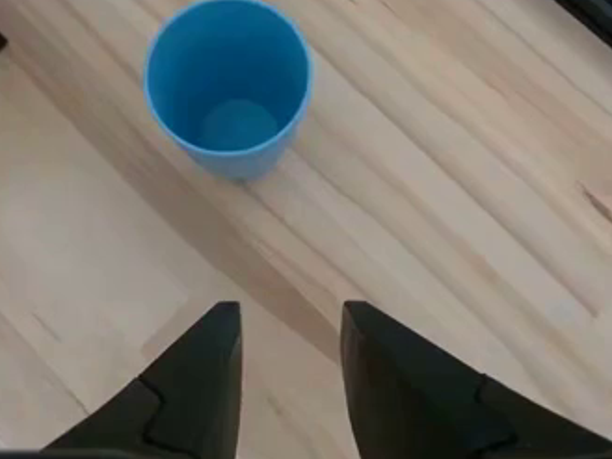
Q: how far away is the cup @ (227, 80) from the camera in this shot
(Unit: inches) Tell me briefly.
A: The camera sees the cup @ (227, 80) at a depth of 14.1 inches.
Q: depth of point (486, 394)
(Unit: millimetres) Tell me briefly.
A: The camera sees point (486, 394) at a depth of 75 millimetres.
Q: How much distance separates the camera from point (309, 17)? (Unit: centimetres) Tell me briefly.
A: Relative to the camera, point (309, 17) sits at a depth of 39.3 centimetres.
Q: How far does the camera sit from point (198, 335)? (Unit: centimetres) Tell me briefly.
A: The z-distance from the camera to point (198, 335) is 8.9 centimetres.
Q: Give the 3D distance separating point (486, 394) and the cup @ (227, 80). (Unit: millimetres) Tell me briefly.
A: The real-world distance between point (486, 394) and the cup @ (227, 80) is approximately 310 millimetres.
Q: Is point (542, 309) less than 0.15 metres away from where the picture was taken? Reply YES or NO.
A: NO
